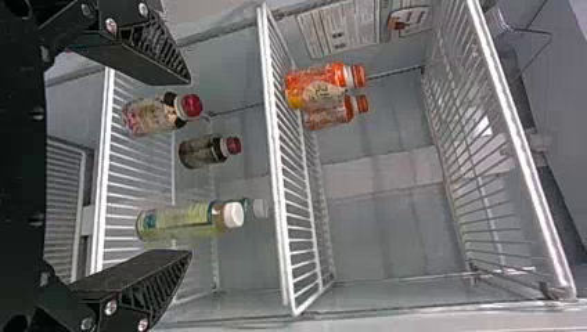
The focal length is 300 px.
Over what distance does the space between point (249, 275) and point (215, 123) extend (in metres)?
0.411

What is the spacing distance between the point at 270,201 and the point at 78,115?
51.2 centimetres

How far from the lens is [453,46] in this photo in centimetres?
48.1

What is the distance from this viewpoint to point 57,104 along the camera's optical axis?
67.1 centimetres

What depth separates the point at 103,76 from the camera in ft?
1.936

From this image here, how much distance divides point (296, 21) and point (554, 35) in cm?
46.2

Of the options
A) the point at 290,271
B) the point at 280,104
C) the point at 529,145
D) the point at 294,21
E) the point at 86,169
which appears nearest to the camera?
the point at 290,271

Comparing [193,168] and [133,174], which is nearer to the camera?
[133,174]

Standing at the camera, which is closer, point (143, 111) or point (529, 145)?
point (143, 111)

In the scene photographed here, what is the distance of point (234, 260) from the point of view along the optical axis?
0.731 metres

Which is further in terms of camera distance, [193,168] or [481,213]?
[193,168]

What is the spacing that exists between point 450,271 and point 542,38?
1.605 feet

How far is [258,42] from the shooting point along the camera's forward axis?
0.566 m

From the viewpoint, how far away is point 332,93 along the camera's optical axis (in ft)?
1.558

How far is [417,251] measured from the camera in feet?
2.126

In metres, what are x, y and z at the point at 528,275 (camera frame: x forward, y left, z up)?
(0.389, -0.300, -0.146)

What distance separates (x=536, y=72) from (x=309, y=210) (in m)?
0.534

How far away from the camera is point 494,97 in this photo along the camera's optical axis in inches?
13.88

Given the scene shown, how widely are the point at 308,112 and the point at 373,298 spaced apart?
0.351 m

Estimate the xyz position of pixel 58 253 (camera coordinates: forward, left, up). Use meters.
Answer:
(0.807, 0.648, -0.242)

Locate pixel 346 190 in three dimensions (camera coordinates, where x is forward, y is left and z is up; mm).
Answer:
(702, -113, -60)

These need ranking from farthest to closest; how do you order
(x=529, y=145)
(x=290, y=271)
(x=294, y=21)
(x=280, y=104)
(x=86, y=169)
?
(x=86, y=169)
(x=529, y=145)
(x=294, y=21)
(x=280, y=104)
(x=290, y=271)

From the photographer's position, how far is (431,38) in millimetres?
593
